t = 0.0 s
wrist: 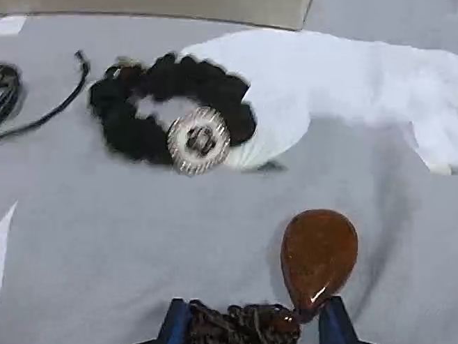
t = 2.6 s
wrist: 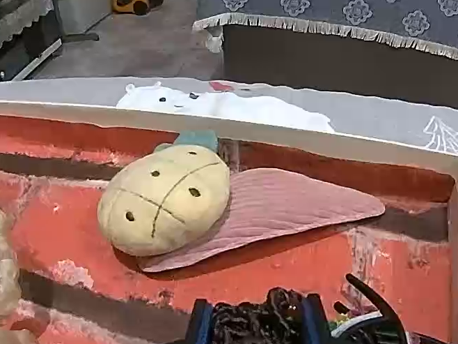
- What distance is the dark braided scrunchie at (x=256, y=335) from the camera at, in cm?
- 11.5 cm.
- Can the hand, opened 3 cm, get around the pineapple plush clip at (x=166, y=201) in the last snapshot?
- No.
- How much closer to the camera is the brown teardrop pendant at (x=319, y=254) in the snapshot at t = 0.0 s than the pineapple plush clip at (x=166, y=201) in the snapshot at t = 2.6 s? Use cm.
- 3.1 cm.
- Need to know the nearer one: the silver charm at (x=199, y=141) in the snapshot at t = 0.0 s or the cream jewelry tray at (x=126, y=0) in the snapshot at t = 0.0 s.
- The silver charm.
